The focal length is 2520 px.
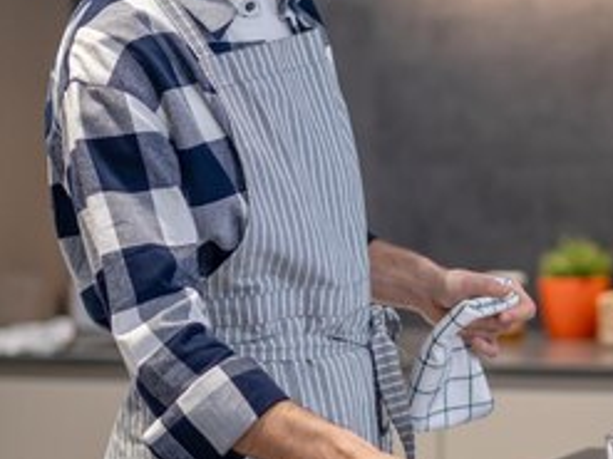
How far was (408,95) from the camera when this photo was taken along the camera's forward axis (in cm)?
494

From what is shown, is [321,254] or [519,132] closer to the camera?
[321,254]

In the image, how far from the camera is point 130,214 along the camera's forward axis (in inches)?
88.3

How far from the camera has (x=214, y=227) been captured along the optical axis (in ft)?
7.78

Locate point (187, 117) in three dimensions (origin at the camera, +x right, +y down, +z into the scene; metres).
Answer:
(-0.11, -0.10, 2.36)

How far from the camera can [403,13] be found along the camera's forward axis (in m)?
4.93

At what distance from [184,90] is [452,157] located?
101 inches

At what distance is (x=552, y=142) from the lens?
4.86m

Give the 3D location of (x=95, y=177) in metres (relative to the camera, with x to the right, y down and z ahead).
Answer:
(-0.19, -0.05, 2.26)

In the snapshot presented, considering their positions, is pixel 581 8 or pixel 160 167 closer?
pixel 160 167

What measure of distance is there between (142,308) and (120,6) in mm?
342

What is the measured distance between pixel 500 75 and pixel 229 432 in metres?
2.81

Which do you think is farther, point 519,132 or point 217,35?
point 519,132

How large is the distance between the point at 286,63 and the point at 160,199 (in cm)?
30

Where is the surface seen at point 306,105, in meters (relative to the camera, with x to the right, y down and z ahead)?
(0.00, -0.12, 2.53)

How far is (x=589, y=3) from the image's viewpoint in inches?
190

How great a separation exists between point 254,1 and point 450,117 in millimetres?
2420

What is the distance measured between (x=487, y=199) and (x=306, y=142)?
2416 millimetres

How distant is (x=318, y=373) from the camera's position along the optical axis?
8.18 ft

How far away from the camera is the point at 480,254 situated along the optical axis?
4.91 metres

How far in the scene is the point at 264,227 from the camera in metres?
2.41
